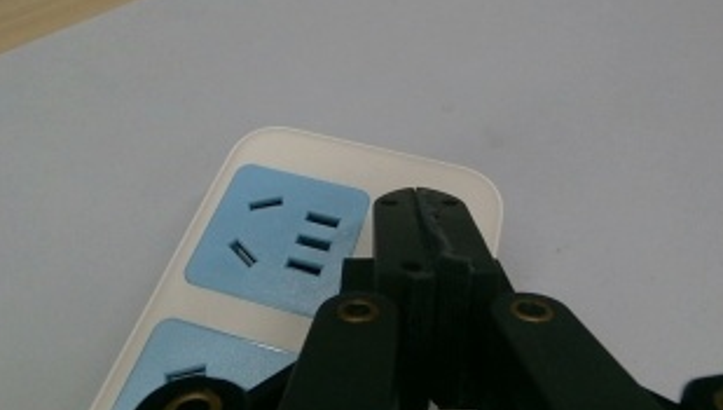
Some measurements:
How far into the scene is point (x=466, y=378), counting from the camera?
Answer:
It's about 7.8 cm away.
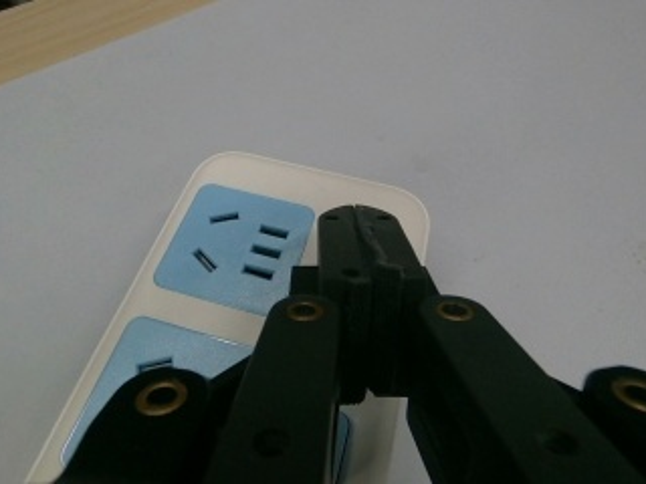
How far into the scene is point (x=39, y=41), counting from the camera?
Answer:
It's about 21.5 cm away.
